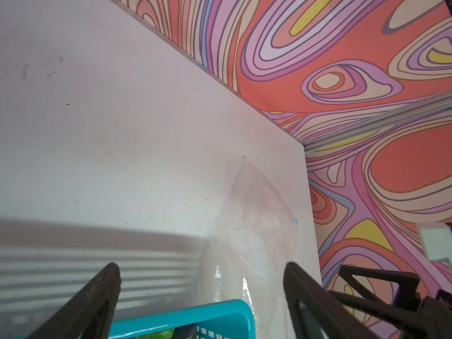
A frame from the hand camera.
Aligning with the teal basket at x=215, y=325. Lateral correction? Vertical correction?
right by 2.1 centimetres / down by 20.3 centimetres
